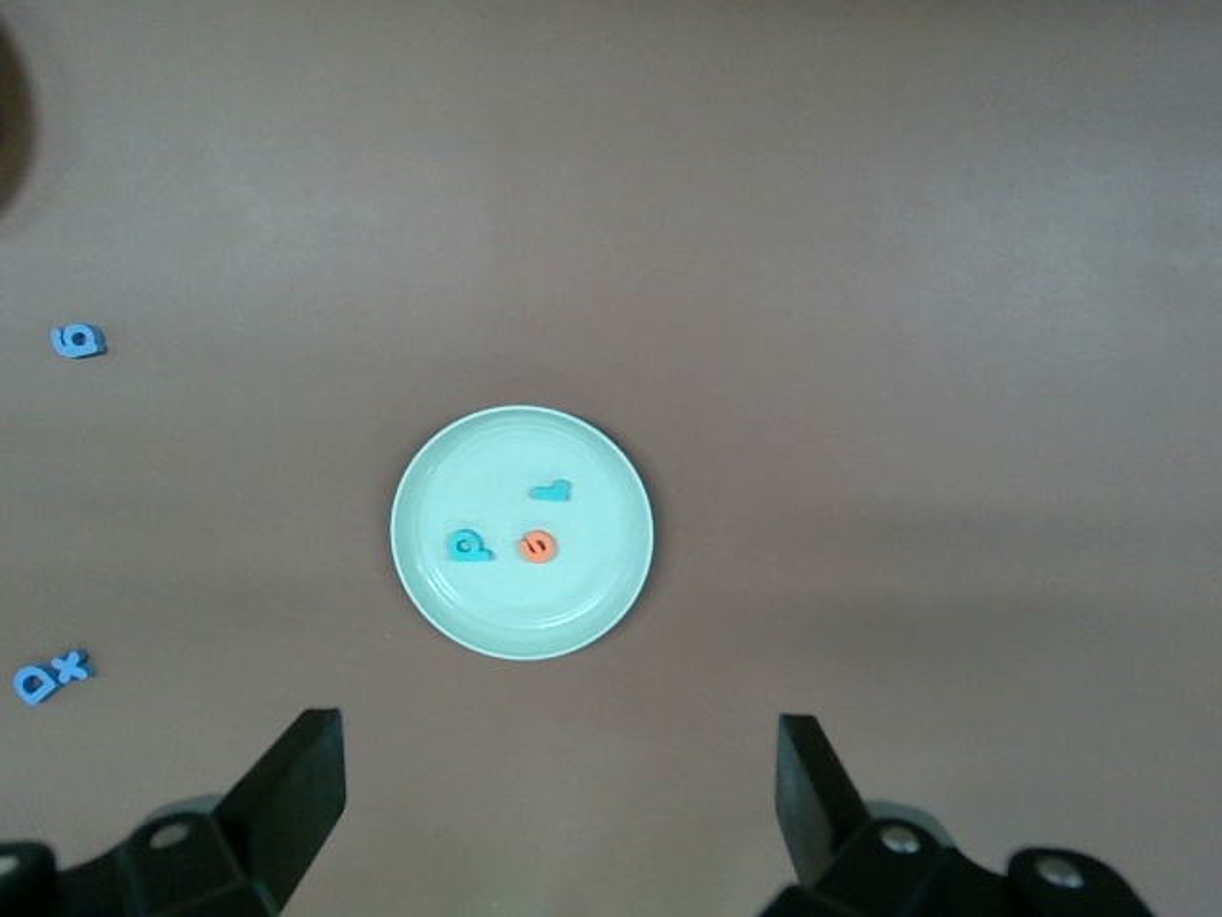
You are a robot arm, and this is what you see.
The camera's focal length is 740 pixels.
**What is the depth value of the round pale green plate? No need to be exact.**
57 centimetres

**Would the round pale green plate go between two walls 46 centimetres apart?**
yes

